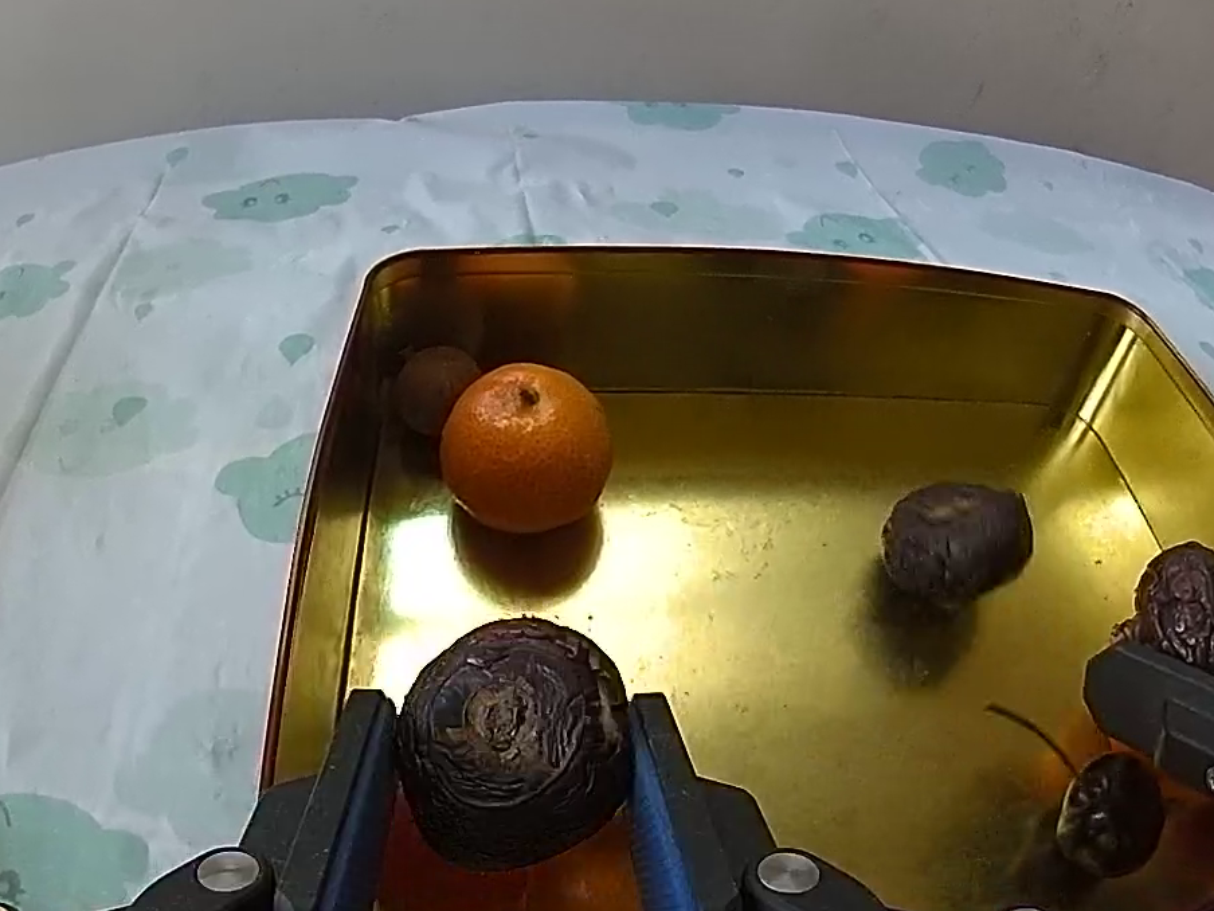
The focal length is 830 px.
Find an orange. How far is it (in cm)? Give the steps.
Pixel: (524, 445)
Edge pixels: (439, 449), (613, 449)
Size in pixels = 613 - 439 = 174 px
Physical size: about 4.1 cm
Depth = focal length * physical size / size in pixels = 830 * 4.1 / 174 = 19.6 cm
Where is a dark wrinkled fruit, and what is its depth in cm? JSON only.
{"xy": [513, 757], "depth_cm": 10.5}
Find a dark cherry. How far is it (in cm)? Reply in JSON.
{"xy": [1107, 808], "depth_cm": 12.6}
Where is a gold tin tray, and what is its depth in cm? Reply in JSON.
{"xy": [717, 281], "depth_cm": 21.1}
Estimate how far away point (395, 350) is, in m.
0.218
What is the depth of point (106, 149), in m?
0.381
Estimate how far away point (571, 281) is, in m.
0.212
